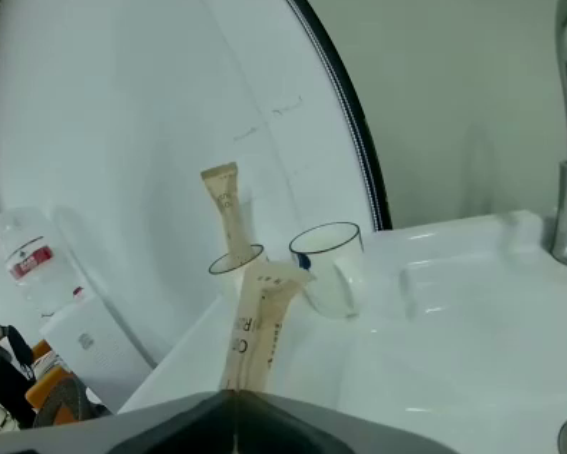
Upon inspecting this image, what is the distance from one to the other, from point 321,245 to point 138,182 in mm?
410

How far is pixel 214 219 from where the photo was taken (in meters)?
0.386

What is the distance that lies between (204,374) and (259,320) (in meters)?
0.171

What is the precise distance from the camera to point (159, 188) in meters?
0.404

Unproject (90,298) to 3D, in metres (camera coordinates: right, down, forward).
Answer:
(-0.782, 0.254, 0.638)

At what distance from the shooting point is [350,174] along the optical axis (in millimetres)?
291

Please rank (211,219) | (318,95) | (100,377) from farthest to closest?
(100,377), (211,219), (318,95)

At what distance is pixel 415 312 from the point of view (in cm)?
21.1

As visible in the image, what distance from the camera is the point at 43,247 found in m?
0.543

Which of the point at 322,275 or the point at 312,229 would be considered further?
the point at 312,229

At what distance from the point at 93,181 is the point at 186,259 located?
0.371 m

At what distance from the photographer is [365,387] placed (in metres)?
0.150

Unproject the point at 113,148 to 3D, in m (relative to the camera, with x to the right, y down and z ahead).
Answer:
(-0.370, -0.203, 0.410)

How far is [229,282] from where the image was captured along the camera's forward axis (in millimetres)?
239

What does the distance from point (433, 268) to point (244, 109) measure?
12.80 inches

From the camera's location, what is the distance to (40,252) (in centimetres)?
52.4

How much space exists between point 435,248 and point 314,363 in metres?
0.209

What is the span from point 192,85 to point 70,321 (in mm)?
901

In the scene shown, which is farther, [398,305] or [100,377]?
[100,377]

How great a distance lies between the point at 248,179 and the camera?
1.114ft

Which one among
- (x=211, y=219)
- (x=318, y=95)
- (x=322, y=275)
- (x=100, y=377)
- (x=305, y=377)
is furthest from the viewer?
(x=100, y=377)

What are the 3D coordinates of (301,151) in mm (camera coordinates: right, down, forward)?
(25, -102, 301)

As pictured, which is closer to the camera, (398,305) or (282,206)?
(398,305)
